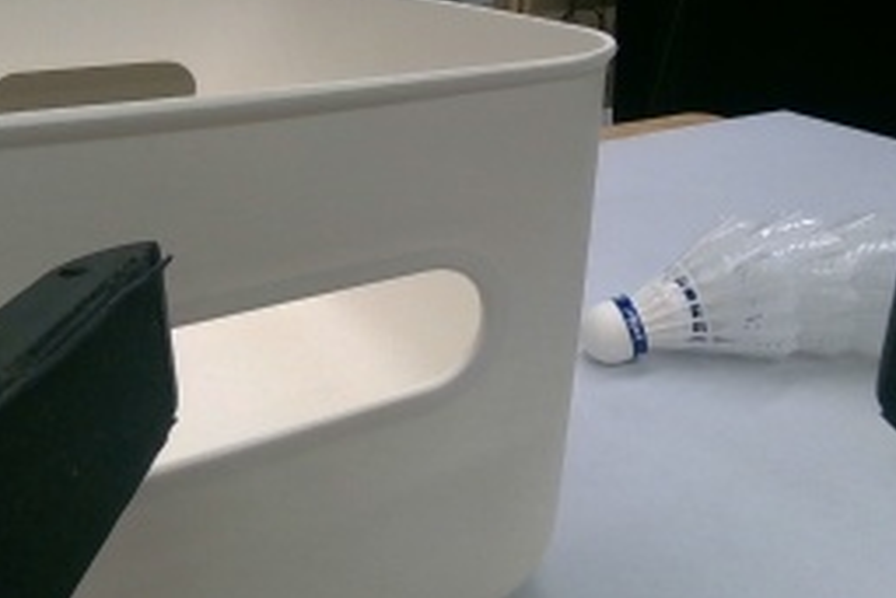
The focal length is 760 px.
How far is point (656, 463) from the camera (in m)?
0.260
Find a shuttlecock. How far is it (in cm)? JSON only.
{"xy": [754, 292], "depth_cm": 30.3}
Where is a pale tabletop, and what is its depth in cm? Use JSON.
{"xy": [789, 501], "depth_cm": 24.3}
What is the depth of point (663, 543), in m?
0.227
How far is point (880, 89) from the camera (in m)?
1.271
